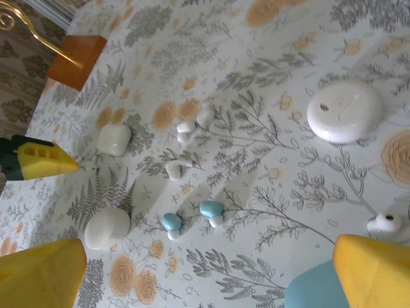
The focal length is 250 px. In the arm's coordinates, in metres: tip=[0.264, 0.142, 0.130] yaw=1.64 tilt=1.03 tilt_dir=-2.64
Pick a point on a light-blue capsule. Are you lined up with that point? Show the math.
Light-blue capsule: at (314, 294)
Going straight down, the gripper lands at: (302, 259)
Error right in the image ≈ 0.011 m
Error up in the image ≈ -0.021 m
Image right, in the arm's axes = (cos(yaw), sin(yaw)) = (cos(1.64), sin(1.64)) = (-0.069, 0.998)
Image up, in the arm's axes = (-sin(yaw), cos(yaw)) = (-0.998, -0.069)
Move = error right · image right + error up · image up = 0.011 · (-0.069, 0.998) + (-0.021) · (-0.998, -0.069) = (0.020, 0.012) m
Target = tip + move = (0.264, 0.142) + (0.020, 0.012) = (0.284, 0.154) m
Length of the move = √(0.020² + 0.012²) = 0.023 m
Lined up (within 0.02 m)? 0.023 ≥ 0.02, so no
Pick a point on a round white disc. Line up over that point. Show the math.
Round white disc: at (344, 112)
Going straight down, the gripper lands at: (302, 259)
Error right in the image ≈ 0.053 m
Error up in the image ≈ 0.093 m
Image right, in the arm's axes = (cos(yaw), sin(yaw)) = (cos(1.64), sin(1.64)) = (-0.069, 0.998)
Image up, in the arm's axes = (-sin(yaw), cos(yaw)) = (-0.998, -0.069)
Move = error right · image right + error up · image up = 0.053 · (-0.069, 0.998) + 0.093 · (-0.998, -0.069) = (-0.096, 0.046) m
Target = tip + move = (0.264, 0.142) + (-0.096, 0.046) = (0.168, 0.188) m
Length of the move = √((-0.096)² + 0.046²) = 0.106 m
Lined up before moving (within 0.02 m)? 0.106 ≥ 0.02, so no
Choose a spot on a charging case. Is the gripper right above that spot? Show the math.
Charging case: at (113, 138)
Going straight down, the gripper lands at: (302, 259)
Error right in the image ≈ -0.218 m
Error up in the image ≈ 0.161 m
Image right, in the arm's axes = (cos(yaw), sin(yaw)) = (cos(1.64), sin(1.64)) = (-0.069, 0.998)
Image up, in the arm's axes = (-sin(yaw), cos(yaw)) = (-0.998, -0.069)
Move = error right · image right + error up · image up = -0.218 · (-0.069, 0.998) + 0.161 · (-0.998, -0.069) = (-0.146, -0.229) m
Target = tip + move = (0.264, 0.142) + (-0.146, -0.229) = (0.118, -0.087) m
Length of the move = √((-0.146)² + (-0.229)²) = 0.272 m
Lined up (within 0.02 m)? 0.272 ≥ 0.02, so no
